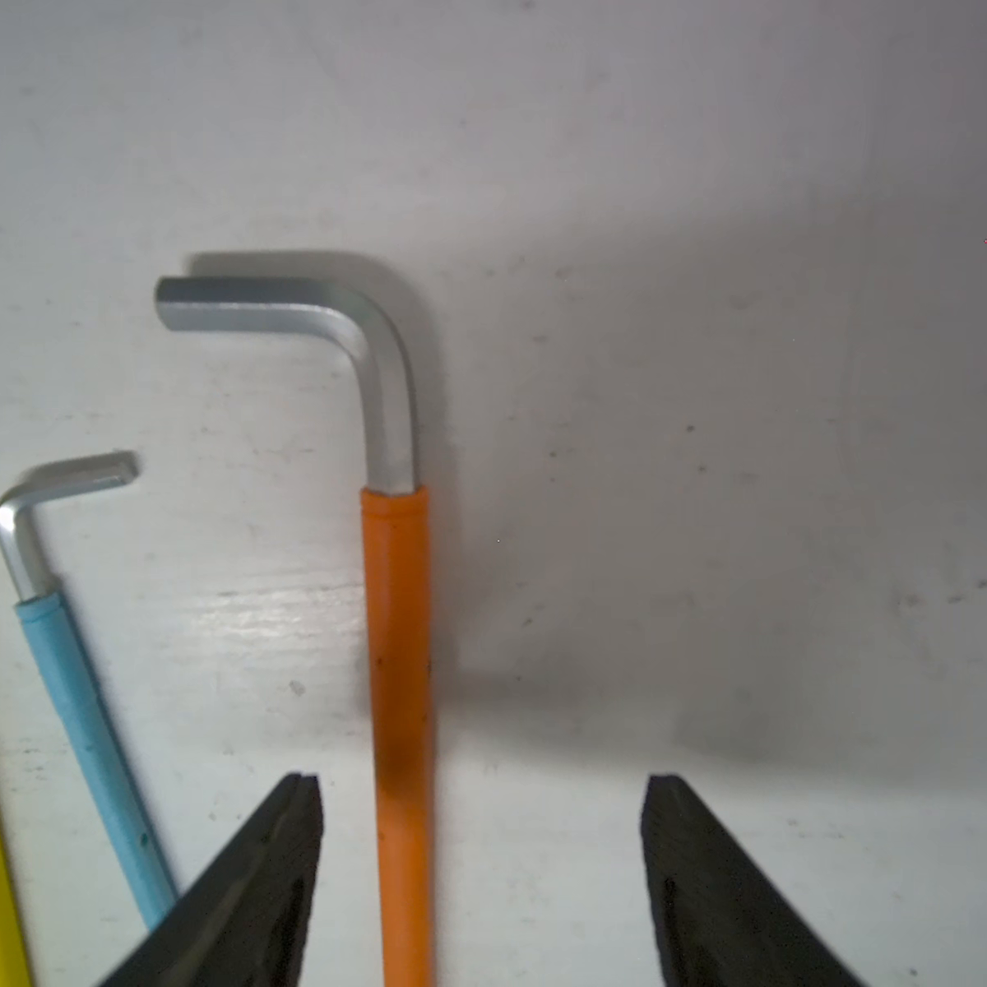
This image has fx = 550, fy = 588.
Q1. How far ahead of your fingertips is the hex key at (68,478), counting only the way the gripper faces (centimetres)? No need to be exact.
A1. It's 3 cm.

Q2. Quick one: lateral offset from the jaws to the hex key at (68,478) (centimetres)? No need to be exact.
A2. 8 cm to the left to line up with the hex key at (68,478).

Q3. In the end effector's frame, what's the up/down move from the current aim to the hex key at (68,478) (centimetres)? No need to be exact.
A3. Jog 4 cm up.

